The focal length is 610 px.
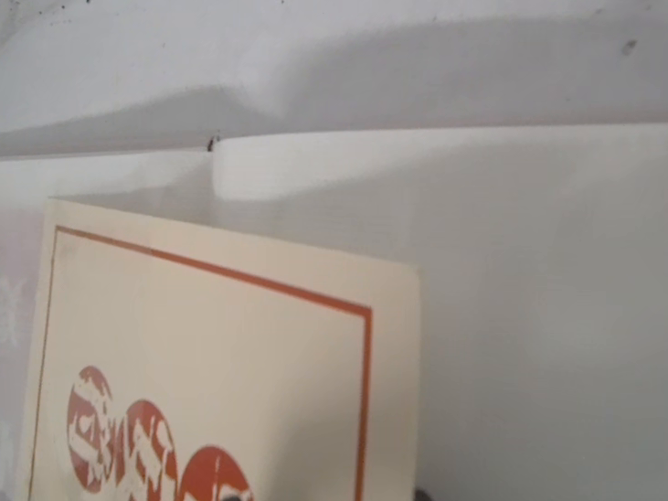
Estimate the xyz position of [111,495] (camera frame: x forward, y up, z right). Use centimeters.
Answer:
(15.0, -5.3, -5.3)

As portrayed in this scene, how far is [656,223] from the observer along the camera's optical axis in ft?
0.32

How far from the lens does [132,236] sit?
0.495 ft

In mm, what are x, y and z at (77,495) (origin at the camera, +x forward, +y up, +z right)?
(161, -57, -65)

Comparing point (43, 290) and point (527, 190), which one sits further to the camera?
point (43, 290)

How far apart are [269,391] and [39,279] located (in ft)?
0.32

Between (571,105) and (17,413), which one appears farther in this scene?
(17,413)

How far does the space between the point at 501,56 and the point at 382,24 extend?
2.9 cm

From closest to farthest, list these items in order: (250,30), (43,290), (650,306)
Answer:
(650,306)
(250,30)
(43,290)

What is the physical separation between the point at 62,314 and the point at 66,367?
13 mm

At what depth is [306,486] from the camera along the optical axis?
110 mm

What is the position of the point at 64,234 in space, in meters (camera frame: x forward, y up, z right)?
(0.174, 0.005, -0.077)

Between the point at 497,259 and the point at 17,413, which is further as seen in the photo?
the point at 17,413

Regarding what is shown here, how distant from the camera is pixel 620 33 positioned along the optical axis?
103 millimetres

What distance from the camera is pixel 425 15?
124 millimetres

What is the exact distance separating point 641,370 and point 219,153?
9.8cm

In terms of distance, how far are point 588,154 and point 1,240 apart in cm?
18.2

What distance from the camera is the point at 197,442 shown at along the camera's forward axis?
0.13 meters

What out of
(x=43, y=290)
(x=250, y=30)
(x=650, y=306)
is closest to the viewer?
(x=650, y=306)

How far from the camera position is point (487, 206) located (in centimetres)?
11.1

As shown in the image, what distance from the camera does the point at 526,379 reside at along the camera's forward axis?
10.8 cm

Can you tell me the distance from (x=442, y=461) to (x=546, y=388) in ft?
0.08

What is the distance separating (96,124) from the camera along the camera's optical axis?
18.7 centimetres
